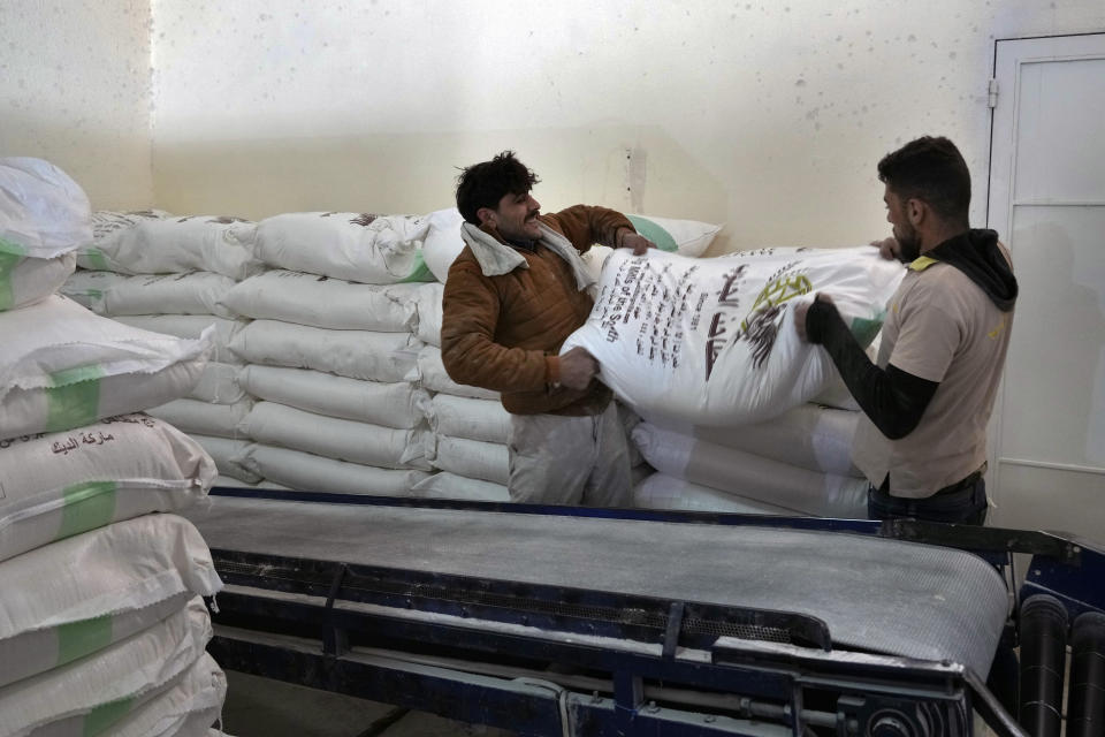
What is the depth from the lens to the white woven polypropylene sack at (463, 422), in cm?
315.2
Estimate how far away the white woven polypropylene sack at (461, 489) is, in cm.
324.8
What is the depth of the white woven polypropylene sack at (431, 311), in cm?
322.6
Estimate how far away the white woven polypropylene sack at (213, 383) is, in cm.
379.9
